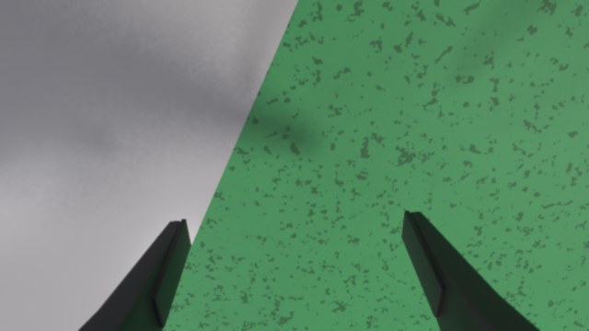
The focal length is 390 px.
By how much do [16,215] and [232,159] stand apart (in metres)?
0.09

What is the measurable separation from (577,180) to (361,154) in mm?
76

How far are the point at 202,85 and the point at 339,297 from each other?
102mm

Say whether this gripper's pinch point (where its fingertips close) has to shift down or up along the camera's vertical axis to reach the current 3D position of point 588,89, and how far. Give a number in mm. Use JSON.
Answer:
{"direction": "up", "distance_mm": 40}

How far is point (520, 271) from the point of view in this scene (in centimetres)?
15.4

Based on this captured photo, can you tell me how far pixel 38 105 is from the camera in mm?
124

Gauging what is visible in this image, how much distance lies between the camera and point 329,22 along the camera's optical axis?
0.11 meters

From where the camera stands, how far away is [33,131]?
12.8cm

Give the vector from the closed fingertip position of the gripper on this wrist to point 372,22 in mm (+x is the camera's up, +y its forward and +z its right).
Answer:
(58, 5, 22)

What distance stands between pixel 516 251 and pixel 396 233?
4.8cm

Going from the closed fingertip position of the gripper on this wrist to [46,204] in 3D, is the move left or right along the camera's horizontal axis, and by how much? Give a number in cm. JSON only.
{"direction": "left", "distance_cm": 9.1}

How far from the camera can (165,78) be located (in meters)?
0.12

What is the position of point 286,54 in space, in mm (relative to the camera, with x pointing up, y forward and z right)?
(33, 116, -2)

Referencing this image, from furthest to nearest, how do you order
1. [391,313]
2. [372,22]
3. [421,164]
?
[391,313] → [421,164] → [372,22]

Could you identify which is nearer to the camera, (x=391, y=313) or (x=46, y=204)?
(x=46, y=204)

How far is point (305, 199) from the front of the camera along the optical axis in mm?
140

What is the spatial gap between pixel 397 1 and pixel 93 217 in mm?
128

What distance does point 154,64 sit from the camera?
4.61 inches

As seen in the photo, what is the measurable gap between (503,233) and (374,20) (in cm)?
9.4

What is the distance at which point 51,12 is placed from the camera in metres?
0.11

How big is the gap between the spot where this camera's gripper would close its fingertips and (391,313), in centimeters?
8.6

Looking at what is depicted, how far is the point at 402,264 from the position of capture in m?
0.15

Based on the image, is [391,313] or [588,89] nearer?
[588,89]

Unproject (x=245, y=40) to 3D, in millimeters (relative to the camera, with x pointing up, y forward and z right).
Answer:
(37, 113, -14)

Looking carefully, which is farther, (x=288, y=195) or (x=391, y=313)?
(x=391, y=313)

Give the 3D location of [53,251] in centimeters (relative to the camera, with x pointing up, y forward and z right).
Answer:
(-3.4, 15.2, -9.5)

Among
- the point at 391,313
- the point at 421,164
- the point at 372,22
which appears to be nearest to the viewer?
the point at 372,22
